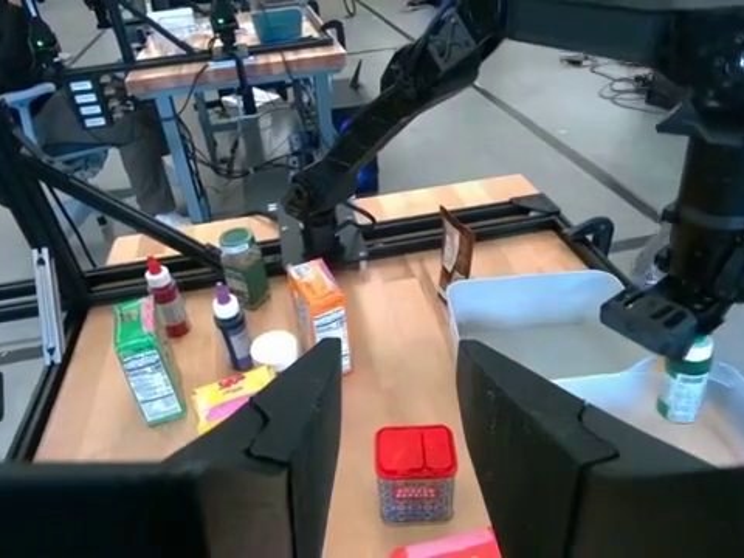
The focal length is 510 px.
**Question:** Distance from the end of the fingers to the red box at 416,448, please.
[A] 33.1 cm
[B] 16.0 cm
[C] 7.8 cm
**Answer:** A

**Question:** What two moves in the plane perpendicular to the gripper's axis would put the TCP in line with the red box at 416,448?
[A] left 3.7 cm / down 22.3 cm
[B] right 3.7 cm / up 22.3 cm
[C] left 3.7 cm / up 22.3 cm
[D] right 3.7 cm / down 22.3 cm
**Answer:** D

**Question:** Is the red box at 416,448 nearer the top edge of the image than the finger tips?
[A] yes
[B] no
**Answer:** B

